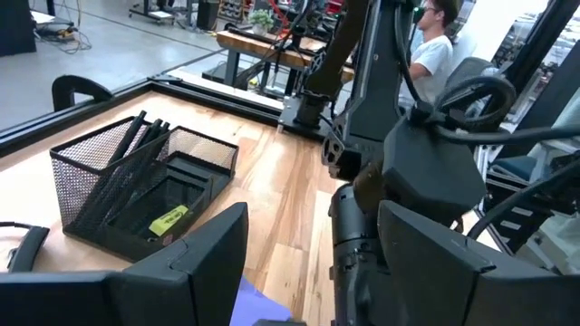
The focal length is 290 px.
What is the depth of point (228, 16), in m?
4.586
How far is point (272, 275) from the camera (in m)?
0.330
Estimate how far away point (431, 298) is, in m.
0.074
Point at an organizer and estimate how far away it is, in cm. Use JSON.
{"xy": [159, 185], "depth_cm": 35.5}
